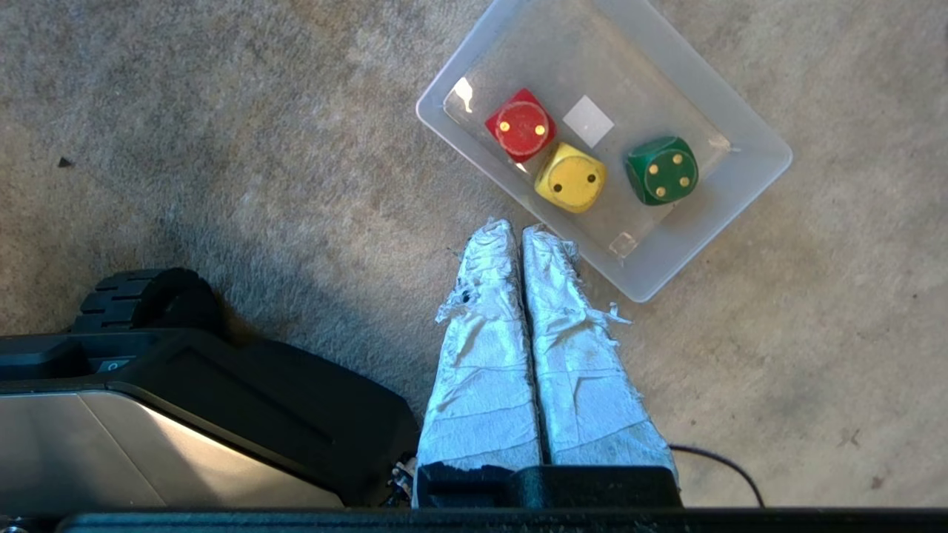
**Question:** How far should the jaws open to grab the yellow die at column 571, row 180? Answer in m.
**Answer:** I'd estimate 0.053 m.

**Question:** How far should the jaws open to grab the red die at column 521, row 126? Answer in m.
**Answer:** I'd estimate 0.046 m.

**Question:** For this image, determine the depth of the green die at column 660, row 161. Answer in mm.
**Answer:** Depth: 408 mm.

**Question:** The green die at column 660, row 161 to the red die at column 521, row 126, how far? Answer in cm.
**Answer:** About 12.2 cm apart.

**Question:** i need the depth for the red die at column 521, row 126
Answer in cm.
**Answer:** Maybe 40.2 cm.

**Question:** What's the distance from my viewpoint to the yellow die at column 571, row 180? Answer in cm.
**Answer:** 41.4 cm or so.

